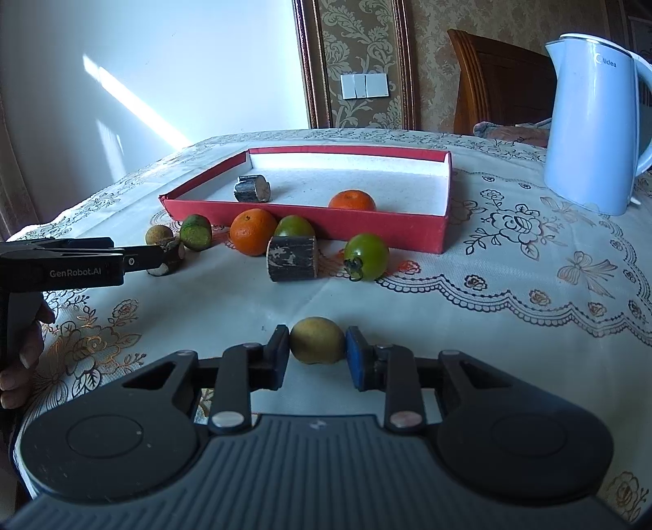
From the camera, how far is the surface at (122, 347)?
approx. 17.9 cm
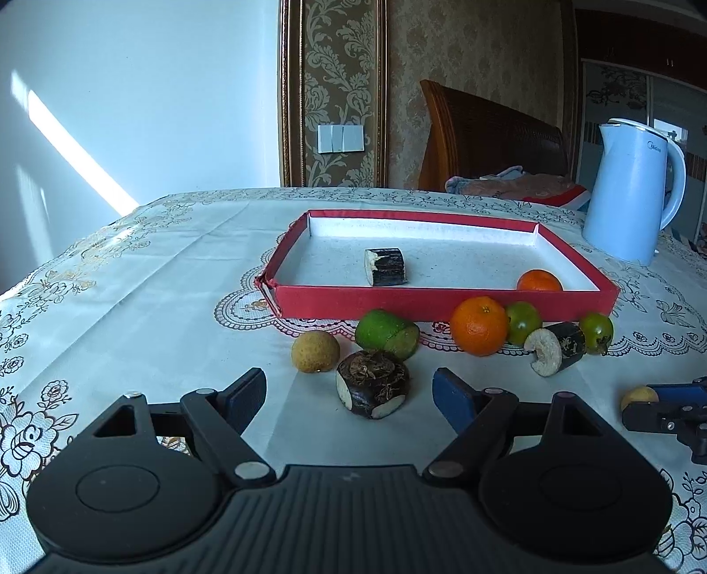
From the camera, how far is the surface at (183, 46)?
approx. 61.4 cm
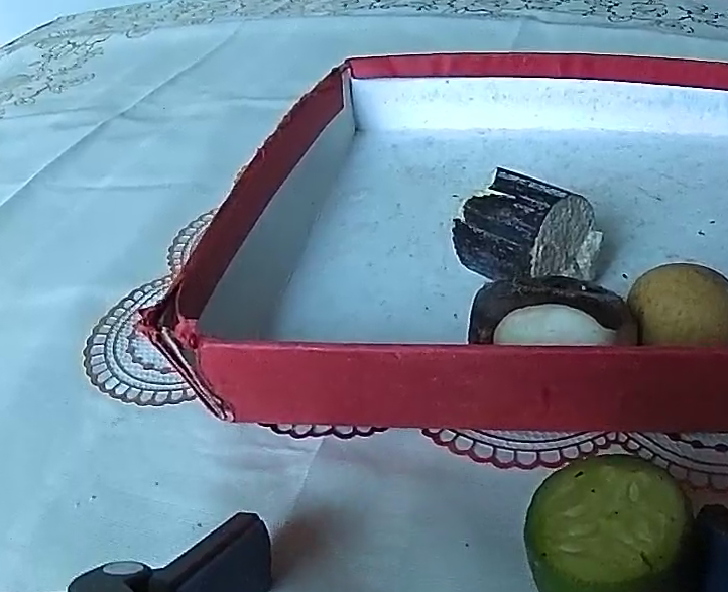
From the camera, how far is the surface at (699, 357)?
approx. 14.8 cm
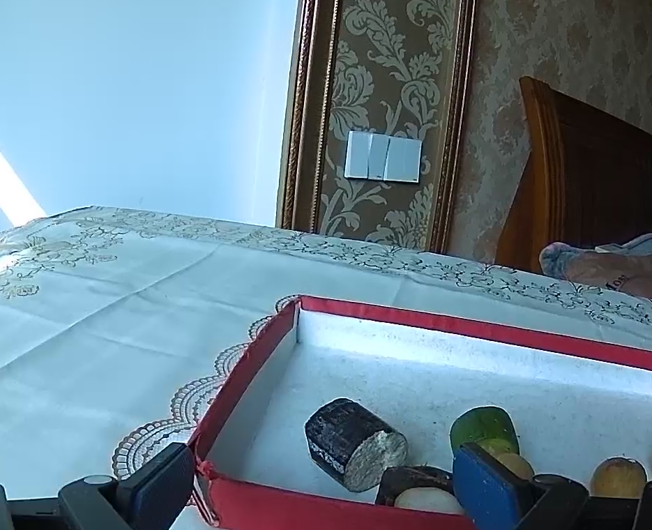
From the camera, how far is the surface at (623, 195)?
approx. 140.0 cm
